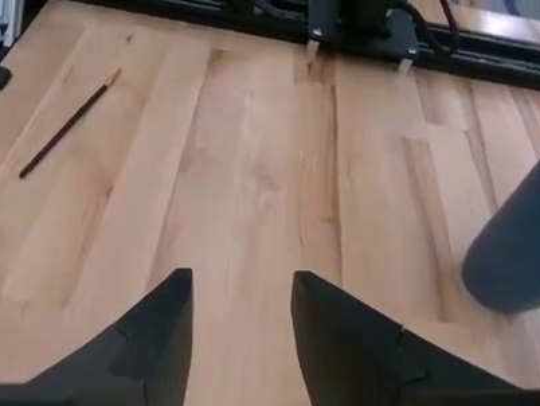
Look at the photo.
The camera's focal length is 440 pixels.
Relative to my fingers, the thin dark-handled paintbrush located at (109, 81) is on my left.
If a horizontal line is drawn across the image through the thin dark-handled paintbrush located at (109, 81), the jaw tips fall below it.
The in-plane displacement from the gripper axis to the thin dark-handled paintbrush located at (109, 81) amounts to 10.8 centimeters to the left and 5.6 centimeters up.
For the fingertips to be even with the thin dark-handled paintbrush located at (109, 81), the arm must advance 35.6 centimeters.
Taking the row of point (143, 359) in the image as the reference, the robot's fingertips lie above it.
